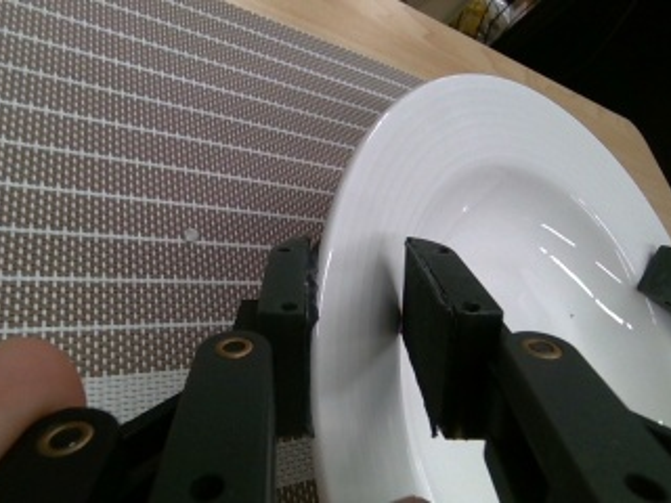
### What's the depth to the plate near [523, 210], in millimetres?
I'd say 183 millimetres.

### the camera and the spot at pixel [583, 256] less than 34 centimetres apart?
Yes

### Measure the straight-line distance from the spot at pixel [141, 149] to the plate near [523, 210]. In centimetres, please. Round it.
Around 14 centimetres, point to point.

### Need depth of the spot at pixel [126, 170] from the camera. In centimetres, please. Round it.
Looks like 13 centimetres.

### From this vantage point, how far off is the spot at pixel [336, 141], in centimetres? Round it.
Close to 19 centimetres.

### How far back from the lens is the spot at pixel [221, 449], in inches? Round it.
2 inches.

